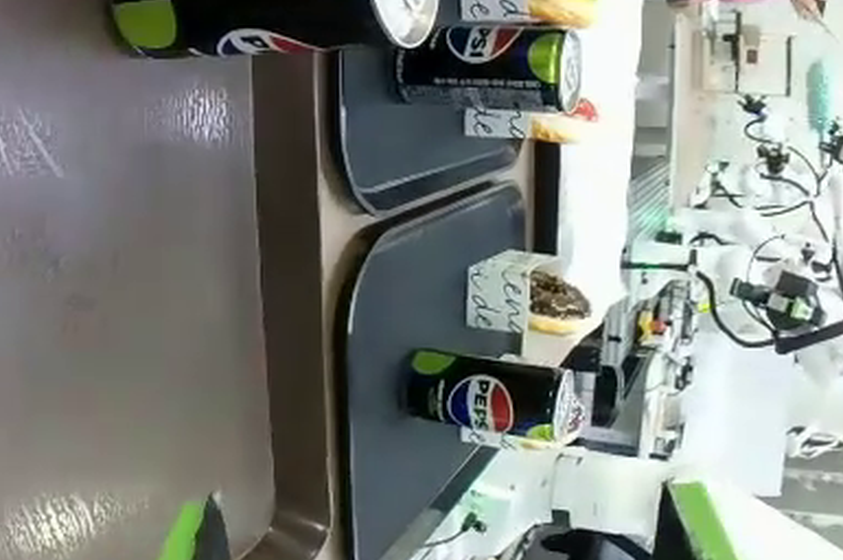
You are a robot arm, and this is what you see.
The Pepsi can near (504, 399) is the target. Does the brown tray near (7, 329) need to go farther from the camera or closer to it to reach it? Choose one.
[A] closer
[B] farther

[B] farther

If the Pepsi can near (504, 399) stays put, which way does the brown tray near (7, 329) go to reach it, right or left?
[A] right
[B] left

[A] right

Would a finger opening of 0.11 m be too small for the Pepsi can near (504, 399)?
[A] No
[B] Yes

[A] No

